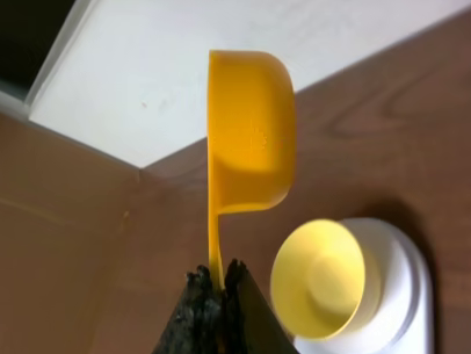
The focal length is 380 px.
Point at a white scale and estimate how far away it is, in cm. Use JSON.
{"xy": [384, 351], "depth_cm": 35.1}
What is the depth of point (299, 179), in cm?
57.0
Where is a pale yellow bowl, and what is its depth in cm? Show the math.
Location: (325, 281)
Edges: (304, 225), (340, 331)
Apparent size = sqrt((340 - 304)^2 + (331 - 225)^2) = 112 px
Actual size ≈ 11.1 cm
Distance from the camera = focal length * actual size / apparent size = 380 * 11.1 / 112 = 37.7 cm
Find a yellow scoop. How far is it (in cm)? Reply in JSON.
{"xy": [251, 89], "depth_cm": 11.5}
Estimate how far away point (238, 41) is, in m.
0.58
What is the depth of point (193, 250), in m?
0.74
